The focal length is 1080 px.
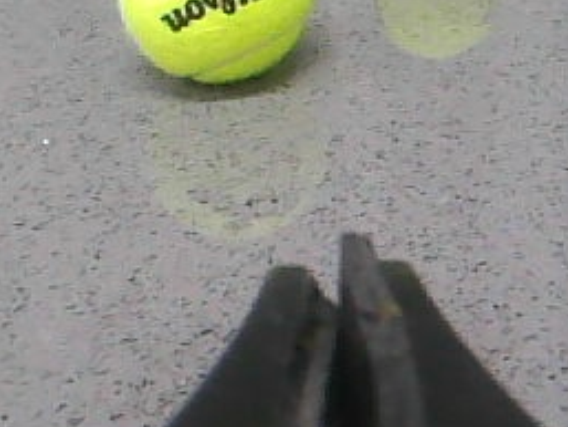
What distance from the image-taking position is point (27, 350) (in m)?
0.258

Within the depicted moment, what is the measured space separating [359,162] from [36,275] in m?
0.097

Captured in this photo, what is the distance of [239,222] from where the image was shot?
0.297 metres

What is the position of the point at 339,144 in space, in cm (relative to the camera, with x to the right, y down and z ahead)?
(1.7, -2.1, 33.0)

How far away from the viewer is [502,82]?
1.170 feet

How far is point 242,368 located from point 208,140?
248 millimetres

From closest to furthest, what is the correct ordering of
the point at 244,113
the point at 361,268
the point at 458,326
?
the point at 361,268, the point at 458,326, the point at 244,113

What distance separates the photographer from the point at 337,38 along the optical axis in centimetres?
40.6

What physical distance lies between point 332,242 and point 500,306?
0.051 m

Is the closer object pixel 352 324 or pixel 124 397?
pixel 352 324

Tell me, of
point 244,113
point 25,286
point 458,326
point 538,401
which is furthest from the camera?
point 244,113

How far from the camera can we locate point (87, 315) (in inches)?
10.51

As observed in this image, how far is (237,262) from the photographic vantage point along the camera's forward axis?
0.279 m

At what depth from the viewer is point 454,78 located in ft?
1.190

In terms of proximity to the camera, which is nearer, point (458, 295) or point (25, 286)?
point (458, 295)

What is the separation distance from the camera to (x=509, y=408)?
0.288 ft

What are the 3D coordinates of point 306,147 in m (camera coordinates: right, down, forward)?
(0.007, -0.020, 0.331)

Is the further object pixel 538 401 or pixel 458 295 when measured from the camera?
pixel 458 295

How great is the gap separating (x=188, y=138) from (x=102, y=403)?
0.405 feet

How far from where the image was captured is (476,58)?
37.5 cm

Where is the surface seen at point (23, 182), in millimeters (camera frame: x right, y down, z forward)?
(-78, -10, 331)

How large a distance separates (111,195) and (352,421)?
218mm
